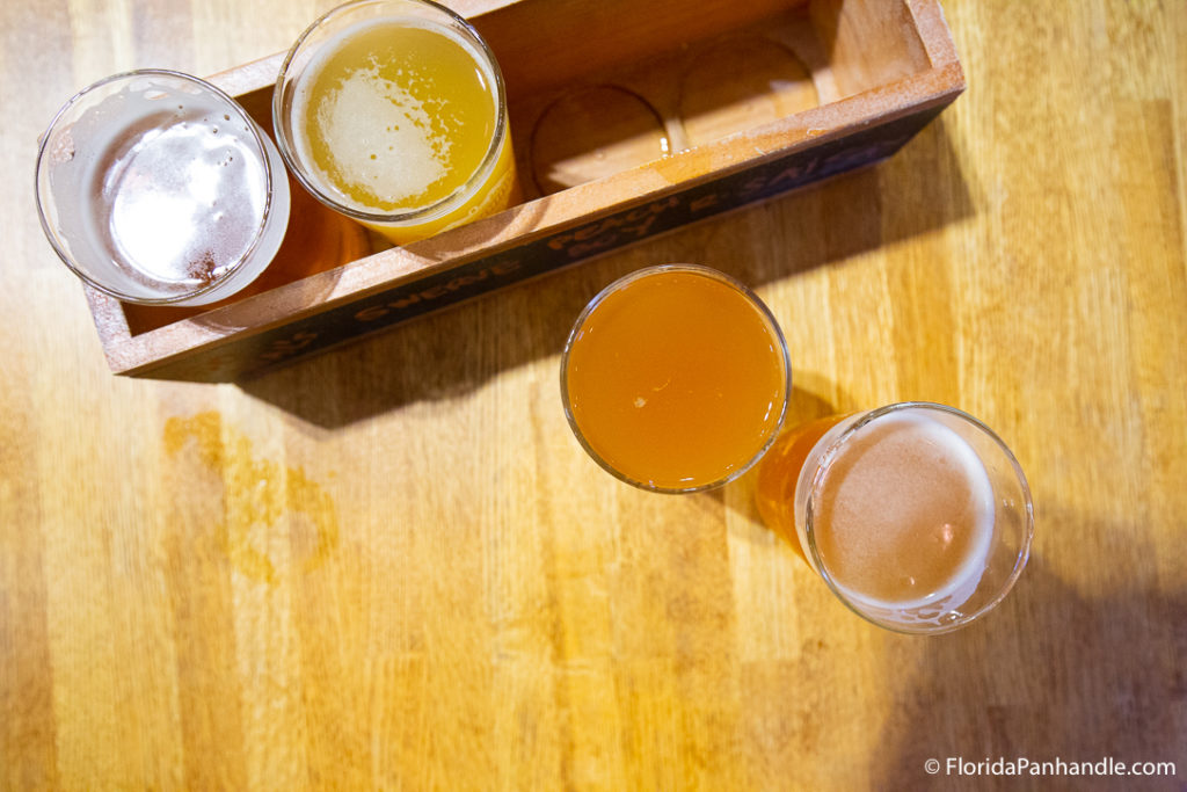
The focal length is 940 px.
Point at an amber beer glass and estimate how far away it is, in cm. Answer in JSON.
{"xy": [902, 513], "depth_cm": 26.7}
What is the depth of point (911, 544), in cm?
26.8
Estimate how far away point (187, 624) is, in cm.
30.8
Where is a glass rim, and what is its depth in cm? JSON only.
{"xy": [254, 140], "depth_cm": 24.2}
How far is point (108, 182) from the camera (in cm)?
25.4
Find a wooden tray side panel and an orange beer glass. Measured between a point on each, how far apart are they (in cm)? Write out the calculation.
Wooden tray side panel: at (546, 253), depth ≈ 27.4 cm
Orange beer glass: at (675, 379), depth ≈ 26.3 cm
Gap in the image plane ≈ 5.2 cm
Depth gap = 27.4 − 26.3 = 1.1 cm
Straight-line distance = √(gap in the image plane² + depth gap²) = √(5.2² + 1.1²) = 5.3 cm
